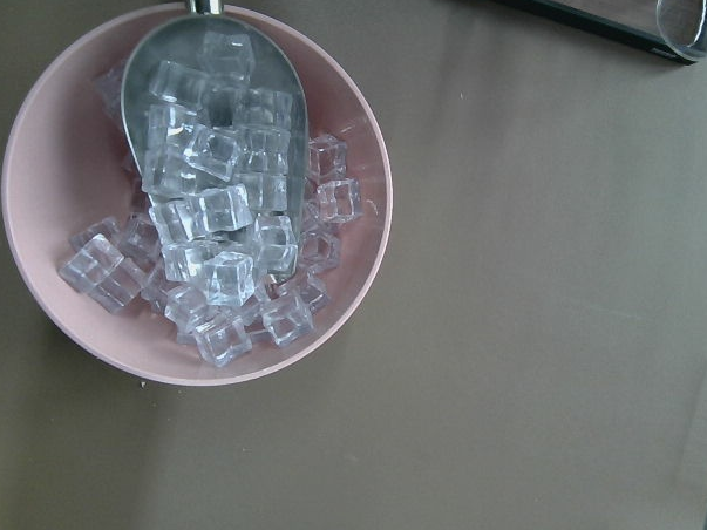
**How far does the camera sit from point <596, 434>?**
That's 418 mm.

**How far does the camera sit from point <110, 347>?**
That's 289 mm.

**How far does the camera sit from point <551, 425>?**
That's 414 mm.

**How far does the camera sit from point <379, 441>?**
That's 397 mm.

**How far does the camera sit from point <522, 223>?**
That's 406 mm.

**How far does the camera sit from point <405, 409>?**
That's 399 mm.

